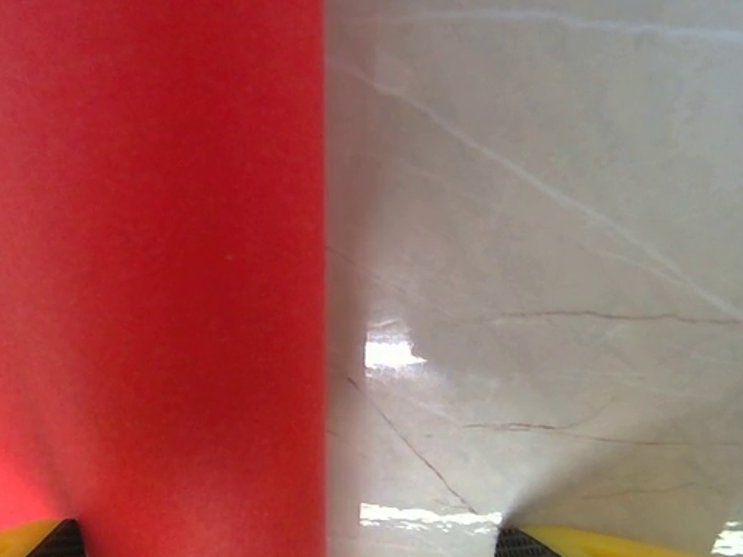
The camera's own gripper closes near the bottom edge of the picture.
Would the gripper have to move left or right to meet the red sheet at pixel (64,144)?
It's left for the red sheet at pixel (64,144).
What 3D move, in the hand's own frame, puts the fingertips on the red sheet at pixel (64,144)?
Move 2.9 cm left, 5.9 cm up and 0.7 cm forward.
